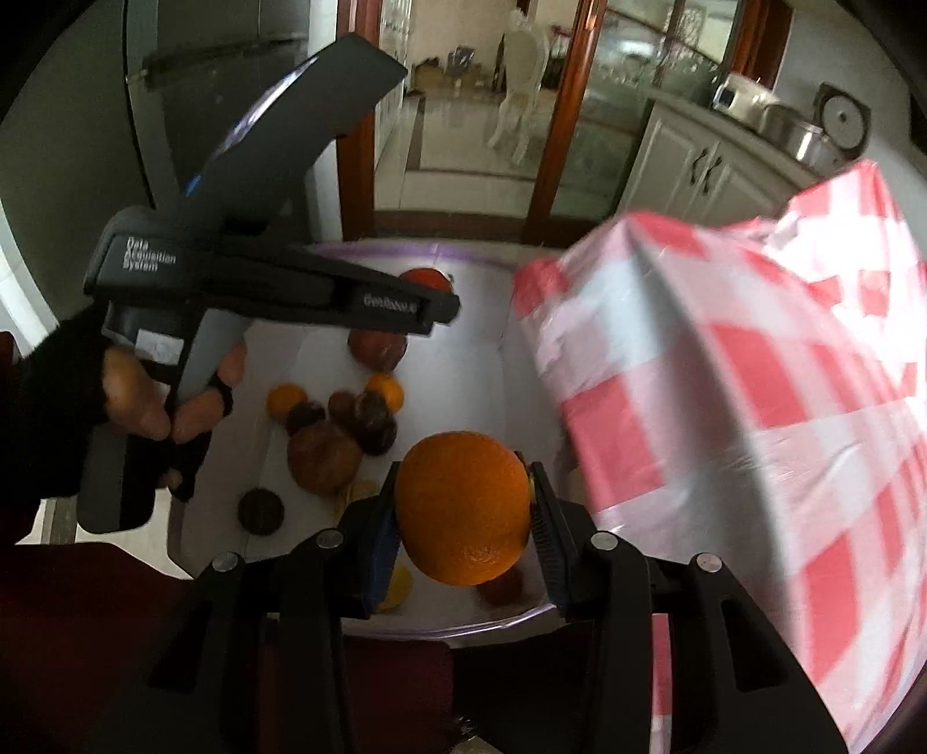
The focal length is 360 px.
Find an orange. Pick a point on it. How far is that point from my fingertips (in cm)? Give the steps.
Where the fingertips would meet: at (468, 483), depth ≈ 12.9 cm
Orange: at (462, 496), depth ≈ 8.5 cm
Forward = object depth - fingertip depth = 8.5 - 12.9 = -4.4 cm
Right of the fingertips ≈ -0.2 cm
Down from the fingertips ≈ -0.9 cm
Distance = √(forward² + right² + down²) = √((-4.4)² + (-0.2)² + (-0.9)²) = 4.5 cm
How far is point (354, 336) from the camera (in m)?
0.346
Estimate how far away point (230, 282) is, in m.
0.077
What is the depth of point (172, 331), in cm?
7.5
